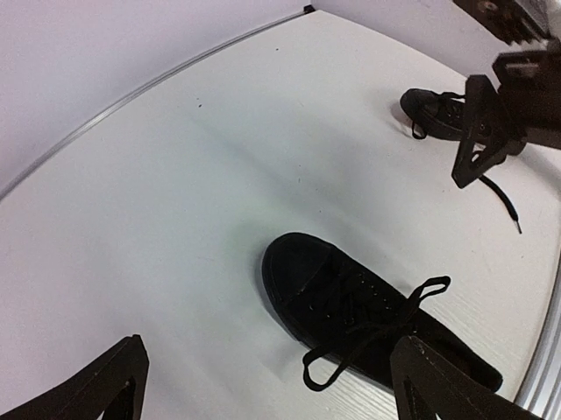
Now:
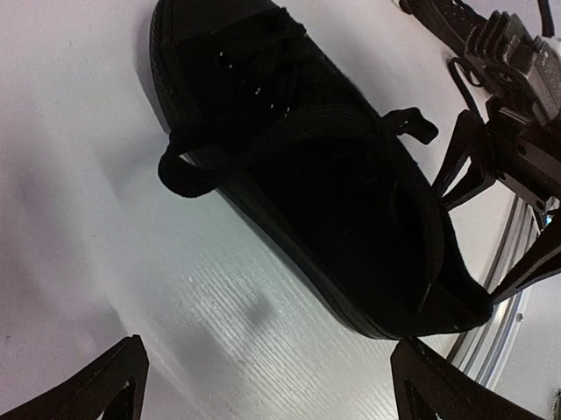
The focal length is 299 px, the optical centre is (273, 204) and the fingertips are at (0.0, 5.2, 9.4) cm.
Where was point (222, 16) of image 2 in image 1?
[302, 278]
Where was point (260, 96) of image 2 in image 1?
[337, 319]
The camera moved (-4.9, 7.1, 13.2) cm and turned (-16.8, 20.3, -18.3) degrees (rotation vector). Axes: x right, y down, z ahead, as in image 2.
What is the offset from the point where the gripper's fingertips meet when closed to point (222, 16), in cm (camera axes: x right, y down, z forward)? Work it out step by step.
In image 1: (302, 278)
Lens distortion: too large to triangulate
Estimated depth ≈ 12.3 cm
Right of the camera ≈ -2.5 cm
Down from the camera ≈ -9.1 cm
From the fingertips = (right, down, depth) − fingertips = (-2.5, -9.1, 12.3) − (0.0, 5.2, 9.4) = (-2.5, -14.3, 2.9) cm
If I closed now, would that point be between the fingertips? no
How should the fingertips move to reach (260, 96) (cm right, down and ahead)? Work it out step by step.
In image 1: (337, 319)
Lens distortion: too large to triangulate
Estimated depth ≈ 12.5 cm
Right of the camera ≈ -0.5 cm
Down from the camera ≈ -4.7 cm
From the fingertips = (right, down, depth) − fingertips = (-0.5, -4.7, 12.5) − (0.0, 5.2, 9.4) = (-0.5, -9.9, 3.1) cm
If I closed now, would that point be between the fingertips? no
